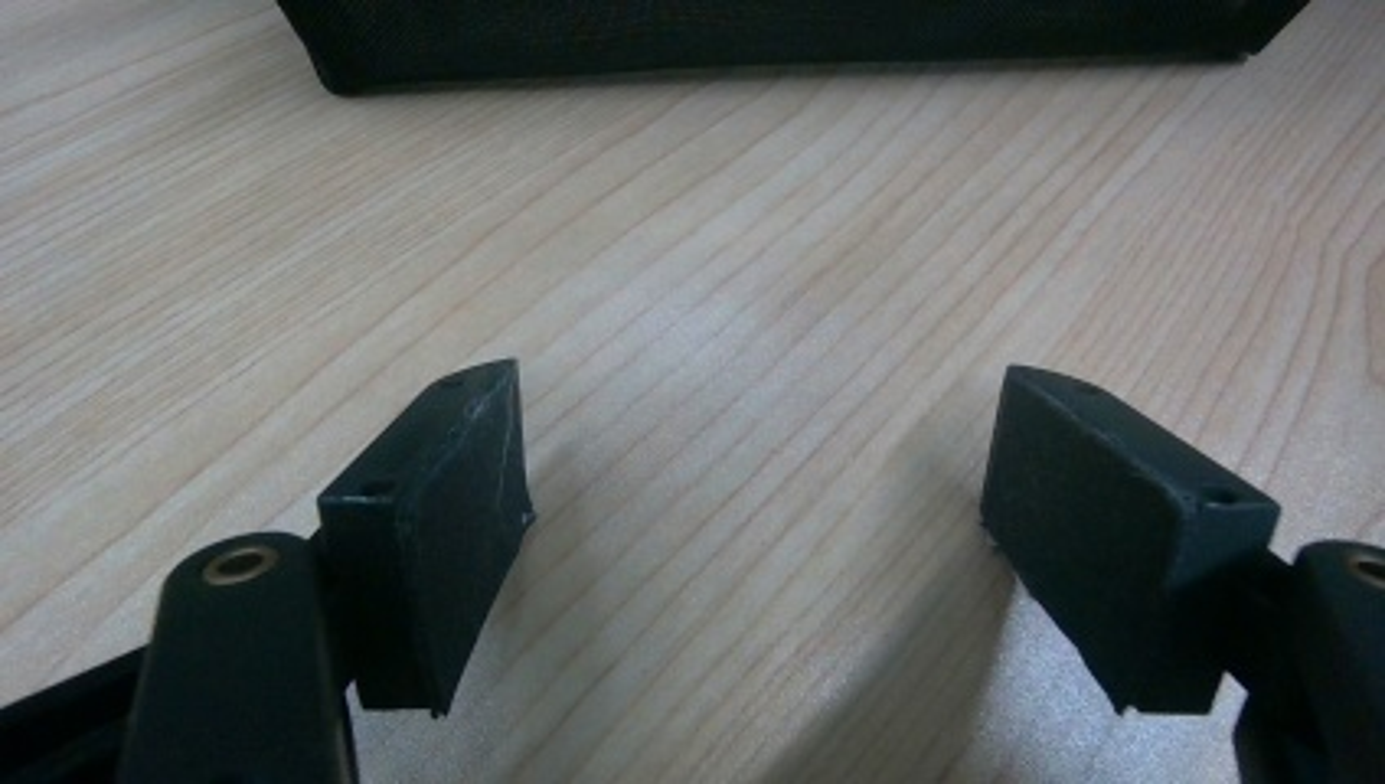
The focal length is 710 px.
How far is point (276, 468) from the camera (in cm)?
10.7
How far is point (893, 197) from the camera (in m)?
0.132
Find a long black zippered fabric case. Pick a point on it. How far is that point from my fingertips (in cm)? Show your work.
Where the fingertips would meet: pixel (753, 439), depth ≈ 11.4 cm
Long black zippered fabric case: pixel (785, 40), depth ≈ 14.0 cm
Ahead = object depth - fingertip depth = 14.0 - 11.4 = 2.6 cm
Right of the fingertips ≈ 0.9 cm
Down from the fingertips ≈ -7.7 cm
Straight-line distance = √(ahead² + right² + down²) = √(2.6² + 0.9² + (-7.7)²) = 8.2 cm
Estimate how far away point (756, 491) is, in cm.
10.5
